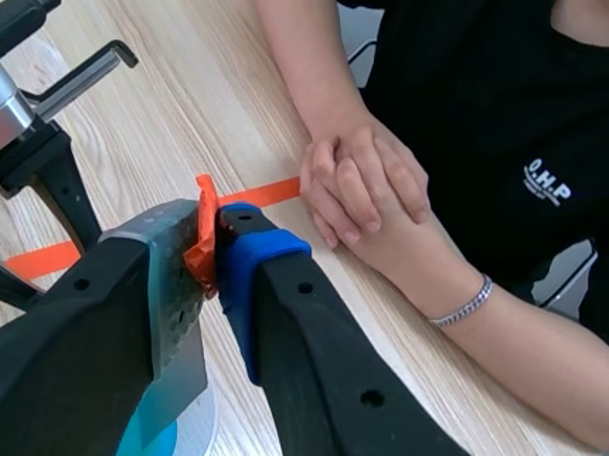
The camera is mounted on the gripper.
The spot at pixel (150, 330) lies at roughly 0.105 m from the camera.
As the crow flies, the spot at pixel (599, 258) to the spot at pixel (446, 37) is 0.268 m.
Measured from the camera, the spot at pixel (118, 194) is 0.432 m away.
